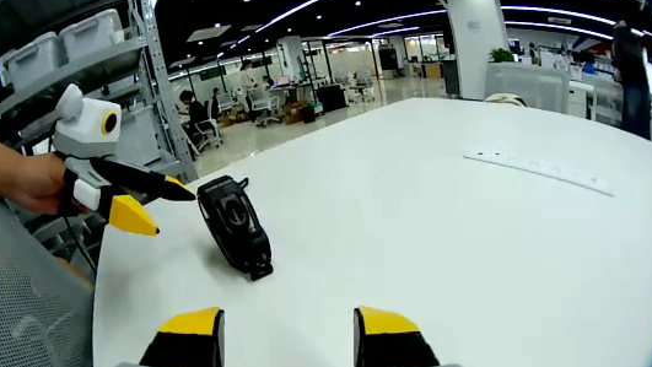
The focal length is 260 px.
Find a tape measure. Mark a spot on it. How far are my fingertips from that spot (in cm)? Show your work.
Where the fingertips would meet: at (297, 306), depth ≈ 12.5 cm
Tape measure: at (235, 225), depth ≈ 23.4 cm
Forward = object depth − fingertip depth = 23.4 − 12.5 = 10.9 cm
Right of the fingertips ≈ -5.4 cm
Down from the fingertips ≈ -2.8 cm
Total distance = √(forward² + right² + down²) = √(10.9² + (-5.4)² + (-2.8)²) = 12.5 cm
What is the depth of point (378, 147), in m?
0.497
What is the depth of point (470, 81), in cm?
377.2
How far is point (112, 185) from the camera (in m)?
0.201
